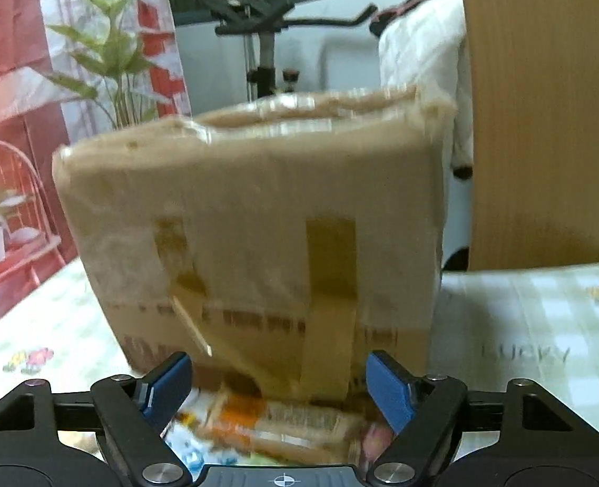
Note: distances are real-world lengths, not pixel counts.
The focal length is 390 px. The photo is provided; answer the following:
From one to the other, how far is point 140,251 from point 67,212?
3.30 inches

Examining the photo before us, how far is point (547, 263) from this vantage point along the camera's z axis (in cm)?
54.8

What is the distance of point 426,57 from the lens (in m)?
0.66

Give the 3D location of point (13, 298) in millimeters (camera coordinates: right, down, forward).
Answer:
(-790, 142, 878)

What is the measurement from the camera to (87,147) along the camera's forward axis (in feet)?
0.83

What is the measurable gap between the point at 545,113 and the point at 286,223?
462 millimetres

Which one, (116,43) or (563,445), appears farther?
(116,43)

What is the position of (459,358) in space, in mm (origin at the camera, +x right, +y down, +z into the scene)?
(148, 103, 332)

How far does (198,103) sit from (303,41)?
0.50 m

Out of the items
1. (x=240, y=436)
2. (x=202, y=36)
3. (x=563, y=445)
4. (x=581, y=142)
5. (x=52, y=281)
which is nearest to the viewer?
(x=563, y=445)

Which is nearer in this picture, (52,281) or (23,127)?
(52,281)

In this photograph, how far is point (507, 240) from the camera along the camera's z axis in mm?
587

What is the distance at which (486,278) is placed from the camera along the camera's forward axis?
44.2cm

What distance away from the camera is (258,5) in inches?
49.43

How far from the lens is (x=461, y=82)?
2.195ft

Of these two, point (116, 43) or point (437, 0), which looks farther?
point (116, 43)

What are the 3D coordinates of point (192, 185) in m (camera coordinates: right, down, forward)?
(-0.064, -0.035, 0.230)

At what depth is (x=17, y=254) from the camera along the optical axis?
873 mm

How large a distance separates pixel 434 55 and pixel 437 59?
0.01m

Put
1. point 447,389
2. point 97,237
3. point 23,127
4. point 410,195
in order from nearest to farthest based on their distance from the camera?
1. point 447,389
2. point 410,195
3. point 97,237
4. point 23,127

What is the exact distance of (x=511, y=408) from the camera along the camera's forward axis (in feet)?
0.24

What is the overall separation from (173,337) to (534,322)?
13.86 inches

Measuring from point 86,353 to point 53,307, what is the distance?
0.17 metres
